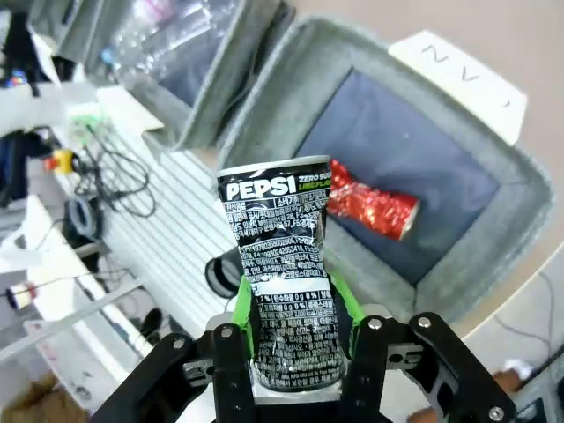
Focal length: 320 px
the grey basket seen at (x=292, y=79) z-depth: 32.3 centimeters.
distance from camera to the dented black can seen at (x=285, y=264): 13.2 centimeters.
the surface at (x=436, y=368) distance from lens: 8.9 centimeters.
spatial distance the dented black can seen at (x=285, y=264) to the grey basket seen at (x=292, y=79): 25.4 centimeters.
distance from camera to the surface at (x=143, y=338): 73.5 centimeters.
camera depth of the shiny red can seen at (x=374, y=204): 31.1 centimeters.
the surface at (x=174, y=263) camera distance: 75.8 centimeters.
